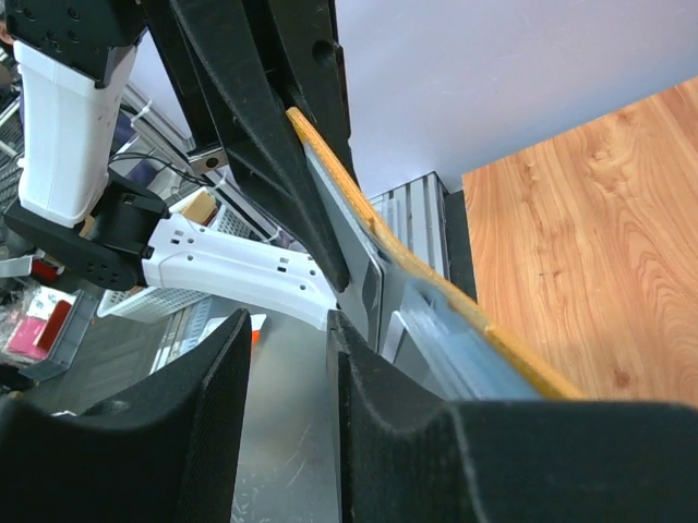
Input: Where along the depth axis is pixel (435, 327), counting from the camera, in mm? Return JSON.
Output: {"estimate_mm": 120}
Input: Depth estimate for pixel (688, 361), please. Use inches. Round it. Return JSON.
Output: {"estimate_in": 16}
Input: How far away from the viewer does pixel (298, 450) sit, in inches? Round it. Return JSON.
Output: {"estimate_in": 22}
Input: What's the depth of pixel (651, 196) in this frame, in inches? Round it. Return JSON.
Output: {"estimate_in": 20}
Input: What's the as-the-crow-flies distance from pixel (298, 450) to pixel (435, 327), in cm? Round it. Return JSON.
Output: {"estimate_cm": 49}
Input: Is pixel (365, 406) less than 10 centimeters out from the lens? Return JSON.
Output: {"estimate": true}
